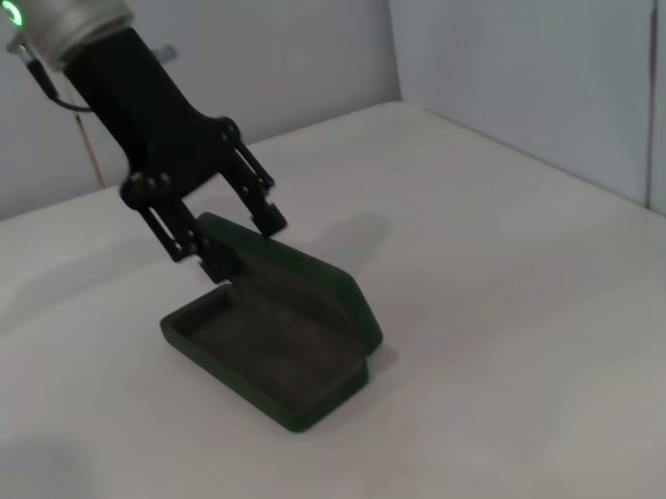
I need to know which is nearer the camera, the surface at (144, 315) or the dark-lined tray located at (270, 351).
That would be the dark-lined tray located at (270, 351).
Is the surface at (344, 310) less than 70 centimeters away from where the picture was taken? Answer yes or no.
yes
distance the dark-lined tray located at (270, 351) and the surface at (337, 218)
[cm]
21.2 centimeters or so.
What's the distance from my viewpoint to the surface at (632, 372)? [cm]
It's roughly 43.6 centimeters from the lens.
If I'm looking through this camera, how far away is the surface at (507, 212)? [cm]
Approximately 63.9 centimeters.
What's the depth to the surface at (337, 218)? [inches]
Around 26.6 inches.
